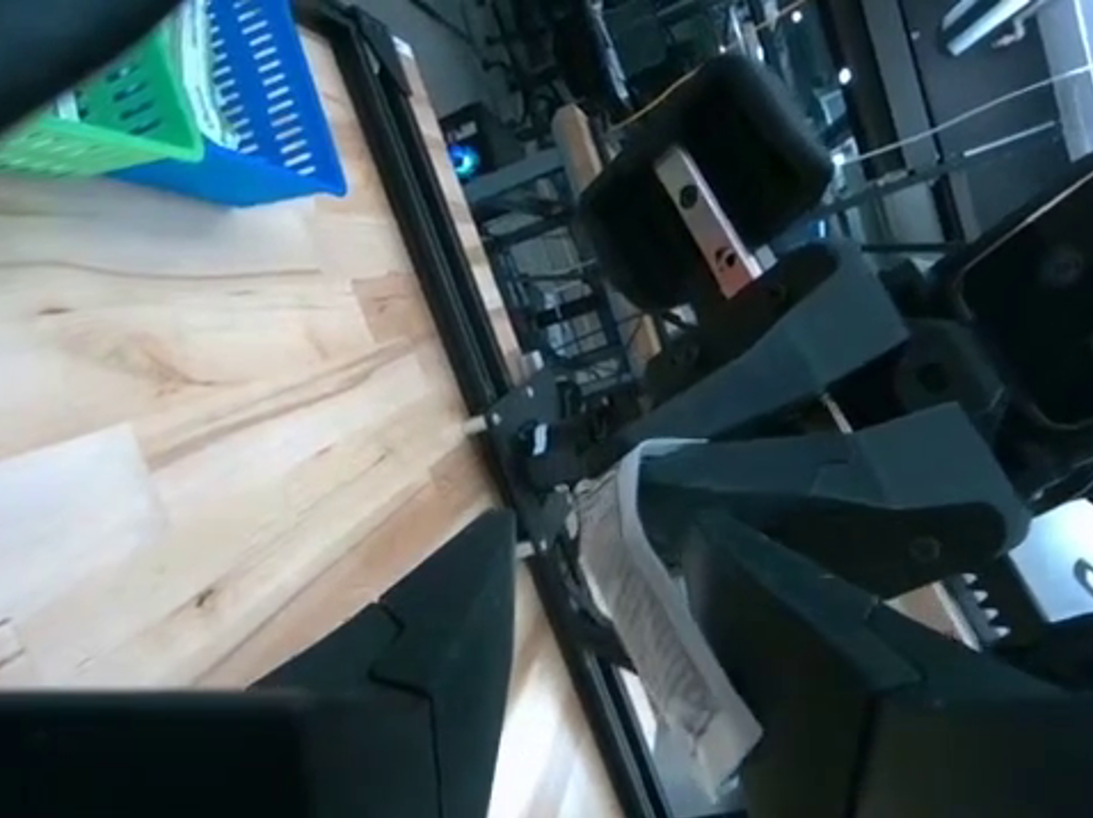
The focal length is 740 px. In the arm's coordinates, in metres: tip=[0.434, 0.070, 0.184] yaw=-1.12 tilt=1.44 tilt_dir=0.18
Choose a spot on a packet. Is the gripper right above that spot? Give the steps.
Packet: at (671, 640)
Going straight down, the gripper lands at: (606, 547)
Error right in the picture ~ 0.006 m
Error up in the picture ~ -0.014 m
Picture right, in the arm's axes = (cos(yaw), sin(yaw)) = (cos(-1.12), sin(-1.12)) = (0.436, -0.900)
Picture up, in the arm's axes = (-sin(yaw), cos(yaw)) = (0.900, 0.436)
Move = error right * picture right + error up * picture up = 0.006 * (0.436, -0.900) + (-0.014) * (0.900, 0.436) = (-0.010, -0.012) m
Goal = tip + move = (0.434, 0.070) + (-0.010, -0.012) = (0.424, 0.058) m
Length of the move = sqrt((-0.010)**2 + (-0.012)**2) = 0.016 m
Lined up (within 0.02 m)? 0.016 < 0.02, so yes
